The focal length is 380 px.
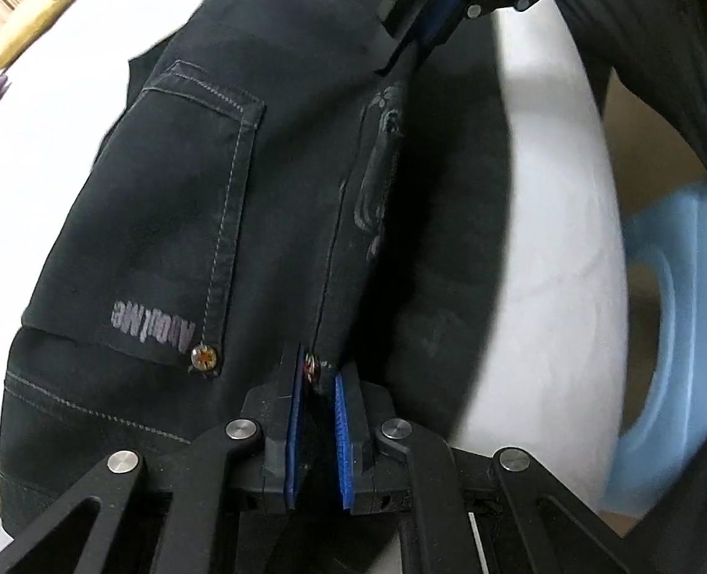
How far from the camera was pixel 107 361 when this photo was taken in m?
0.11

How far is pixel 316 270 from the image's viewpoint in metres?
0.13

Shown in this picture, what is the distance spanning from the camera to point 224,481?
68 millimetres

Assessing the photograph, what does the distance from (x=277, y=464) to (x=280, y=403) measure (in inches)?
0.86

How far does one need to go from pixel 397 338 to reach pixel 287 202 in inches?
2.50

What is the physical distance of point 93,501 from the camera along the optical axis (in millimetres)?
55

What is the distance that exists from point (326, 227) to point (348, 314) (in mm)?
32

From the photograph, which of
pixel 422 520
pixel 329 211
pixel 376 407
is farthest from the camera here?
pixel 329 211

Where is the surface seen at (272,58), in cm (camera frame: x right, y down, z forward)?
(-3.3, -9.9, 14.5)

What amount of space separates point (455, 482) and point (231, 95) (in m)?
0.15

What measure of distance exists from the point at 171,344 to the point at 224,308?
22 mm

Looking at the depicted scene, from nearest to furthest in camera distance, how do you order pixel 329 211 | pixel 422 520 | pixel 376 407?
pixel 422 520 → pixel 376 407 → pixel 329 211

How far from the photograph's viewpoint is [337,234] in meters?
0.14

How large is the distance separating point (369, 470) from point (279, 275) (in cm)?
7.5

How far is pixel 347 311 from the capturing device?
0.427ft

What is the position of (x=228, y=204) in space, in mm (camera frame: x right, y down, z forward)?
(-45, -29, 132)

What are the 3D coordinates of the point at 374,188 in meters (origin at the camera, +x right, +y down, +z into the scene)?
(0.008, -0.036, 0.137)

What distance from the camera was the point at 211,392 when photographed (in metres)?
0.12

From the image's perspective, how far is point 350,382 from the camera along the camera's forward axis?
0.11 metres

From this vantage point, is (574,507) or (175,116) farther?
(175,116)

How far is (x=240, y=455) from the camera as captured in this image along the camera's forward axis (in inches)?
3.11

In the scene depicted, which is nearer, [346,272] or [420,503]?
[420,503]

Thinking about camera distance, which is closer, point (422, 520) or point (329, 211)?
point (422, 520)
